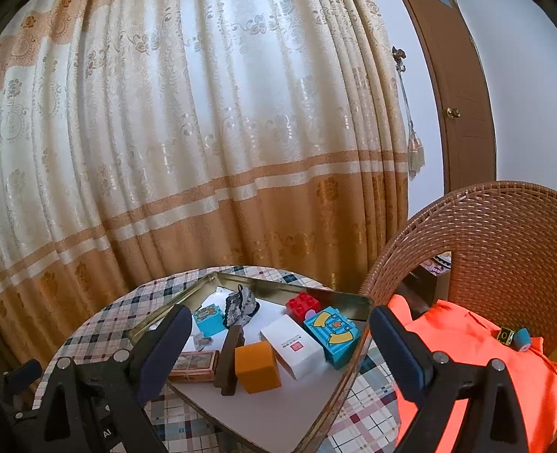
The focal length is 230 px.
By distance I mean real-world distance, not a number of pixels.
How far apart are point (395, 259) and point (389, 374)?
267 mm

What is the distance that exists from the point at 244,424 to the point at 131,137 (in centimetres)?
58.3

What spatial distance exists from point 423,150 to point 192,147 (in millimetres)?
916

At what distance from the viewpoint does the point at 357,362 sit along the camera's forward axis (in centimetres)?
17.2

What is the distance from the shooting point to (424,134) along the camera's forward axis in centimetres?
86.9

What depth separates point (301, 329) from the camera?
24.7cm

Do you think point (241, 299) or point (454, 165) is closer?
point (241, 299)

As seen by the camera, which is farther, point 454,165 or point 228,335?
point 454,165

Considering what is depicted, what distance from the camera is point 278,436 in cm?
14.7

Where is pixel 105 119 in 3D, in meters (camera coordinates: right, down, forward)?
(-0.427, -0.273, 0.414)

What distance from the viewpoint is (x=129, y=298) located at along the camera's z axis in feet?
1.424

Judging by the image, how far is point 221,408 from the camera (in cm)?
18.4

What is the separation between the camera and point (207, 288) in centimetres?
39.7

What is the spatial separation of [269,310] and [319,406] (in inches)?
6.87

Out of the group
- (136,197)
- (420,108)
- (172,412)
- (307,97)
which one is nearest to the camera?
(172,412)

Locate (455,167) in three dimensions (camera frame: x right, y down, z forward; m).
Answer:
(0.943, -0.331, 0.952)

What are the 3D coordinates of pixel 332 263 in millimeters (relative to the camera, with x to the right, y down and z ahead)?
(192, 130, 811)

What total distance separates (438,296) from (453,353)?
46.0 cm

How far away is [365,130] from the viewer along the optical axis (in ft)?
2.006

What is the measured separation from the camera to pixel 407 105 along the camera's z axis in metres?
0.781

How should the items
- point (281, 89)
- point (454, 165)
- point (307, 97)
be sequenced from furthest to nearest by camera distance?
point (454, 165)
point (307, 97)
point (281, 89)

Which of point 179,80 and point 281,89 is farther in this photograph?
point 281,89

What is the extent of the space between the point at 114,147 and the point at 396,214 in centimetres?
84.2
